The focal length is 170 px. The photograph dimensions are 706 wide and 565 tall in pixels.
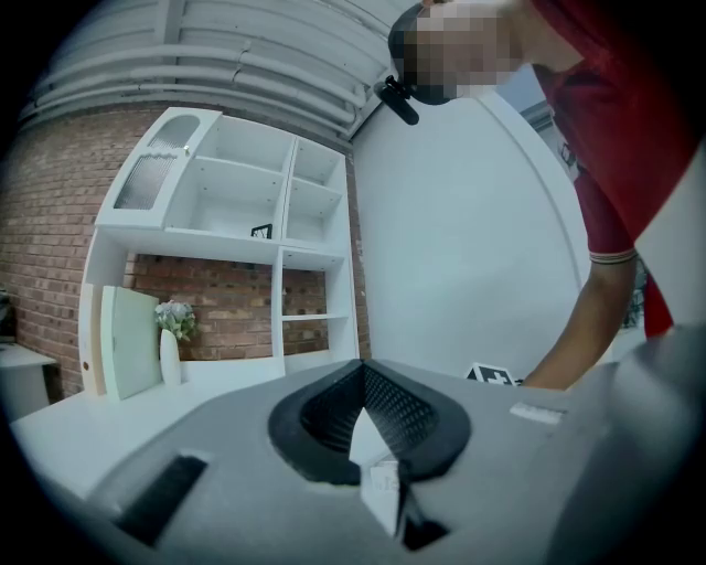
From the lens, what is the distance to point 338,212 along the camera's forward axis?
2.704ft

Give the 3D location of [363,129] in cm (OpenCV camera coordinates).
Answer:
(6.8, -148.0, 130.3)

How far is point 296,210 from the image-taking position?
854 mm

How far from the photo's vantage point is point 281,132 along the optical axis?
0.65m

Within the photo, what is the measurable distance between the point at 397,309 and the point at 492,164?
2.787 feet

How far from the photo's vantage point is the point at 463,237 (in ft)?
2.08

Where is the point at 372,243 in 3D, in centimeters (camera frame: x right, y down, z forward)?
(10.8, -25.4, 112.4)

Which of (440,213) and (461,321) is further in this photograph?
(440,213)

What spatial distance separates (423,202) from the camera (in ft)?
2.64

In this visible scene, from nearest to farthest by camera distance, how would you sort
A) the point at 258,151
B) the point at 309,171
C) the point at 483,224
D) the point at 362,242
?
the point at 483,224
the point at 258,151
the point at 309,171
the point at 362,242

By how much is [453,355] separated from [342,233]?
0.76 m

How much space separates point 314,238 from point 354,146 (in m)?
1.24

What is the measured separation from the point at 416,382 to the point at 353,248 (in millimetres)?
1122

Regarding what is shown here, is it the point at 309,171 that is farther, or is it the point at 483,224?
the point at 309,171

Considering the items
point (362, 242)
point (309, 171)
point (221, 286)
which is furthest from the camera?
point (362, 242)

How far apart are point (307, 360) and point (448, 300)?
0.71 m

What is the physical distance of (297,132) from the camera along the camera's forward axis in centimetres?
108.9

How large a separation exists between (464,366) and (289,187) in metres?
1.07

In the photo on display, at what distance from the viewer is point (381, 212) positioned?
1066mm

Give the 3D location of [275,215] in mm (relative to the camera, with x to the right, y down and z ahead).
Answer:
(-374, -297, 694)

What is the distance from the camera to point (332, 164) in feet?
2.98

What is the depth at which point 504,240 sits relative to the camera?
498mm

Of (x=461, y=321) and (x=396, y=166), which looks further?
(x=396, y=166)
